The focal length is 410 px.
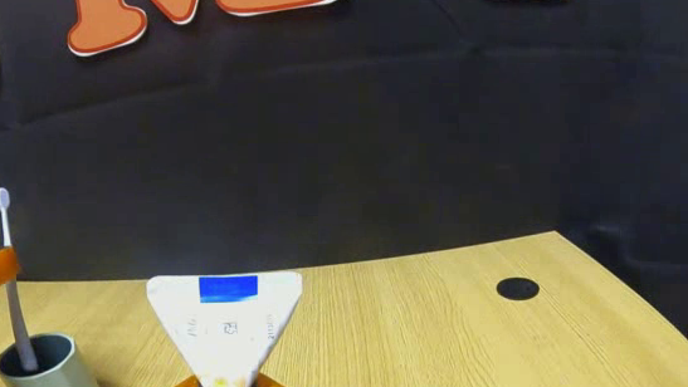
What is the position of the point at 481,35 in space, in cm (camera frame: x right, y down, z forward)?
(18.9, -22.0, 46.1)

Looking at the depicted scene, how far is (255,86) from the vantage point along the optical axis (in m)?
0.475

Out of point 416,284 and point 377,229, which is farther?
point 377,229

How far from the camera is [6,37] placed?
41.4 centimetres

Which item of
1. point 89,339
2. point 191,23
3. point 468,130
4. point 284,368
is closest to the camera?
point 284,368

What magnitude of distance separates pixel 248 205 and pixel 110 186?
0.211 metres

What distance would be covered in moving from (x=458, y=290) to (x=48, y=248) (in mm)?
642

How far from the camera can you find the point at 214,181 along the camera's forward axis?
52.2 centimetres

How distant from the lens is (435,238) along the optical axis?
0.566 meters

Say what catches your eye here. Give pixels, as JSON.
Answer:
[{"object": "toothpaste", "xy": [227, 326]}, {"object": "toothbrush", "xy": [10, 285]}]

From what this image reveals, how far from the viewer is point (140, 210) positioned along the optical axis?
53.3 cm

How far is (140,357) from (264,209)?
0.897 ft

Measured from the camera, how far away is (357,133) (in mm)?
505

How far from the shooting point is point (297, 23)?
1.465ft

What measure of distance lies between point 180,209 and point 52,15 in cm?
38.4

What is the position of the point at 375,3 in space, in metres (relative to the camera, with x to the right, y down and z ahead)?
(0.054, -0.256, 0.441)

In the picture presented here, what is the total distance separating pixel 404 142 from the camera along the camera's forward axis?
51.2 cm

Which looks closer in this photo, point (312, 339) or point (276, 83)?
point (312, 339)
